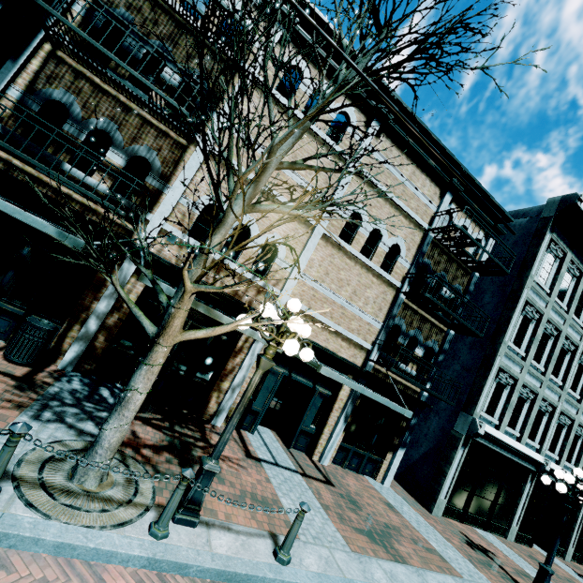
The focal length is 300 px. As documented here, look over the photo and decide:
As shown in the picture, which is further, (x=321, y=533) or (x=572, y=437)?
(x=572, y=437)

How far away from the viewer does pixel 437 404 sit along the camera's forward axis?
12.7 m

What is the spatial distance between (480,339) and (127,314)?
517 inches

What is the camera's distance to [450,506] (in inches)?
439

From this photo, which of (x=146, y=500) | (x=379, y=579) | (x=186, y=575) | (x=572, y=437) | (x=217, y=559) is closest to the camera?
(x=186, y=575)

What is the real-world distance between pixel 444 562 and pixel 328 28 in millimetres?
15063

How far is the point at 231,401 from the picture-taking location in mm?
8610

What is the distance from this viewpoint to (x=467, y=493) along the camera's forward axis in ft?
37.9

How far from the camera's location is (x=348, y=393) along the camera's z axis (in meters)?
10.3

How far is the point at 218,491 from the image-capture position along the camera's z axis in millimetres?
5566

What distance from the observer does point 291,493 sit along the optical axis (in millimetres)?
6857

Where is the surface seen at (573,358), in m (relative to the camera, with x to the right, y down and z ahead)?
(12.92, 3.08, 13.70)

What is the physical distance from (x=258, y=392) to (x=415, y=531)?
5903 millimetres

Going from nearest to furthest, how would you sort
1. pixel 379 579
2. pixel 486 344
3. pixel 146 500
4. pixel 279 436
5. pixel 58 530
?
1. pixel 58 530
2. pixel 146 500
3. pixel 379 579
4. pixel 279 436
5. pixel 486 344

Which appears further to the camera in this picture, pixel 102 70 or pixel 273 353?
pixel 102 70

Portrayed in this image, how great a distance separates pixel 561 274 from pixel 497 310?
3.46 meters

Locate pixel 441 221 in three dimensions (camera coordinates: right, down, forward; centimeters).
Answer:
(595, -276, 1186)

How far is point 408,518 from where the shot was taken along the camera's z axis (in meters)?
9.02

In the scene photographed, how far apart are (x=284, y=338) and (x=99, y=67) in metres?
7.34

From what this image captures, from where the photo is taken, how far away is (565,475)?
28.1ft

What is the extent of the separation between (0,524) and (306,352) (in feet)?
13.2

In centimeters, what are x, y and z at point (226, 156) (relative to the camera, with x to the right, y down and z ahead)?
(-102, -211, 469)

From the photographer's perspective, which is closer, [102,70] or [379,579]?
[379,579]
